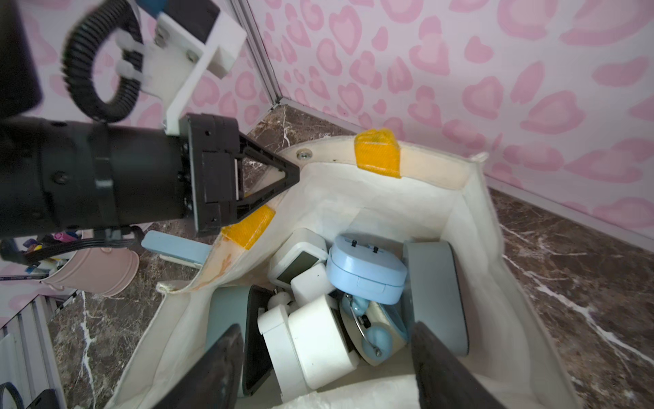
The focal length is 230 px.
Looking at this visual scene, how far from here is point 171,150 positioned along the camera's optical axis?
0.458 ft

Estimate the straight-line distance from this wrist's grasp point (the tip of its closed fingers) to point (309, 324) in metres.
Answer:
0.148

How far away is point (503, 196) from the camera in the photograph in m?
0.397

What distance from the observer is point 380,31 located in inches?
15.27

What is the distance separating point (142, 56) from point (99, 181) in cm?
7.5

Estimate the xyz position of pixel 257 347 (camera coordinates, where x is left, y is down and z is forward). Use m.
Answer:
(0.071, 0.141, 0.243)

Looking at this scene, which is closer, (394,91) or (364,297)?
(364,297)

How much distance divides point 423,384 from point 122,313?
0.571 meters

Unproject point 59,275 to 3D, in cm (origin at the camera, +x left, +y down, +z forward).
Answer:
(43.4, 10.7, 37.4)

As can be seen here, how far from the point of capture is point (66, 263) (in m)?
0.373

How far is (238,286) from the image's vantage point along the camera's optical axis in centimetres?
24.4

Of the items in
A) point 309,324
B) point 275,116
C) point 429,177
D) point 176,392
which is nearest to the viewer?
point 176,392

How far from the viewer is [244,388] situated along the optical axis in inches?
8.63

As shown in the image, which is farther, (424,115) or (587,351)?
(424,115)

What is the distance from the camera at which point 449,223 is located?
0.207 metres

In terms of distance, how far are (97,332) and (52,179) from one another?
495mm

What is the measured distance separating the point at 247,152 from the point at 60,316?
0.610 m

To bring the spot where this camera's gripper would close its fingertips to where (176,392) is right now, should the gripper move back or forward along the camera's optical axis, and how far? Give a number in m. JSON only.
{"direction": "back", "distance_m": 0.034}

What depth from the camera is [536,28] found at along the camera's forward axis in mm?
269

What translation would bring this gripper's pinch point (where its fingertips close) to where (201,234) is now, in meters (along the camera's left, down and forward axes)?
(0.074, -0.034, 0.041)

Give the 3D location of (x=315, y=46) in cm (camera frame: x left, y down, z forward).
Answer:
(2.0, -32.3, 50.1)

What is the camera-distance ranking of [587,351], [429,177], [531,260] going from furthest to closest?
[531,260] → [587,351] → [429,177]

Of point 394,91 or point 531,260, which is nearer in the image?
point 531,260

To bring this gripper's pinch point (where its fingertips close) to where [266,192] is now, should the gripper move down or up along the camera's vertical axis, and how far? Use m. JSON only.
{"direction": "up", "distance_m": 0.060}

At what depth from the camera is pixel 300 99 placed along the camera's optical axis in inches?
26.45

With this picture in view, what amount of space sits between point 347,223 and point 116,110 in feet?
0.700

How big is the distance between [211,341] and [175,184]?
0.530ft
